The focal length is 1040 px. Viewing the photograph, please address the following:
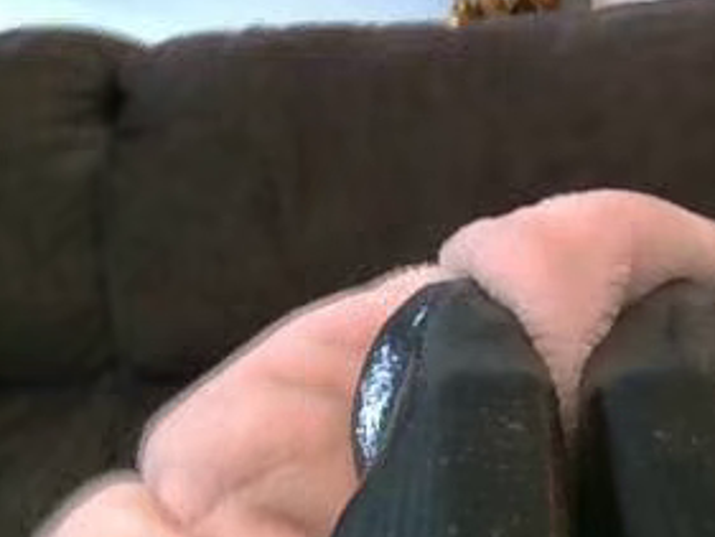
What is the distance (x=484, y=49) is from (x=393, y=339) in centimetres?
51.6

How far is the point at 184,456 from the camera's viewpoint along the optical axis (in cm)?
10.8

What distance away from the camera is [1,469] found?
67.9cm

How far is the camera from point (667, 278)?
94 mm

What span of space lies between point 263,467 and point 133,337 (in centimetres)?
57.1

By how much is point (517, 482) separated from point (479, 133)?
0.521m

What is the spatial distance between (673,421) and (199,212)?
578 mm

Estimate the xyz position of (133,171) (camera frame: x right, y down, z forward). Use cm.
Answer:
(-13.6, -6.1, 65.3)

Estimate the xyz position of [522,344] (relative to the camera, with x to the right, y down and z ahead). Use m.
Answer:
(0.013, 0.006, 0.078)

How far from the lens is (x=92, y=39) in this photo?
72.2 centimetres

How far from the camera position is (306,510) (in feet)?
0.344

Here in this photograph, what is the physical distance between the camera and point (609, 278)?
90 mm

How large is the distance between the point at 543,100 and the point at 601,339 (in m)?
0.496

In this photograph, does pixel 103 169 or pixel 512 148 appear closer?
pixel 512 148

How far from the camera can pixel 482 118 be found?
1.876 ft

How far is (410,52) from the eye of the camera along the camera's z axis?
0.603 meters

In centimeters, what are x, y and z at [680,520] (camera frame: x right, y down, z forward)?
(1.9, 1.5, 5.9)

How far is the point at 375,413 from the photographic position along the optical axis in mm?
95

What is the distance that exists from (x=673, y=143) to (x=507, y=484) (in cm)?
51.1
